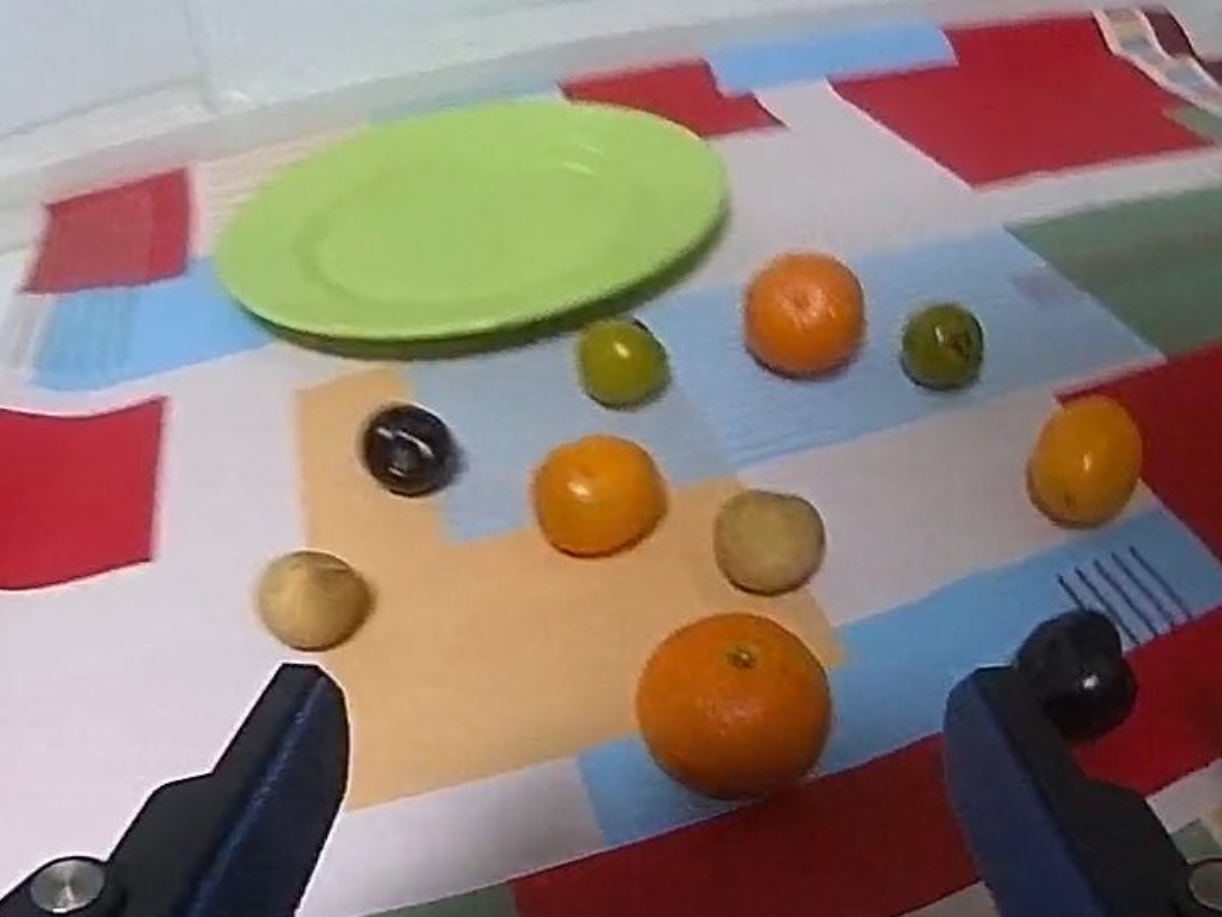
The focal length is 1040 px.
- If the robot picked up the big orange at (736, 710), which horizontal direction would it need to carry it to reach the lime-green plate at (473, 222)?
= left
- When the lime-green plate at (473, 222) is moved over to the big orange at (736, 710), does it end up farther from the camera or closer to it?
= closer
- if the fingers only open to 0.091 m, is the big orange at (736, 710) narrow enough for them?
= yes
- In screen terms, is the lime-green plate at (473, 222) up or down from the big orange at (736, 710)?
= up
